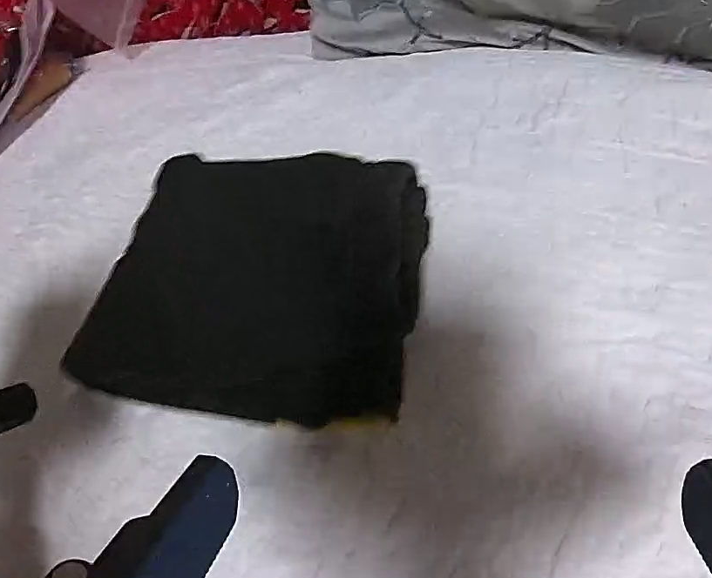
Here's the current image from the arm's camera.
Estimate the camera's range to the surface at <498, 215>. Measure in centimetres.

28.9

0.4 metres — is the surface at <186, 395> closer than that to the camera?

Yes.

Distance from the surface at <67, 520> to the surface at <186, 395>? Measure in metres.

0.108

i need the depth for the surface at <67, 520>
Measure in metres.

0.246

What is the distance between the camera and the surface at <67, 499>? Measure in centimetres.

25.3

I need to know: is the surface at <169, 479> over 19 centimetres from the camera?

Yes.

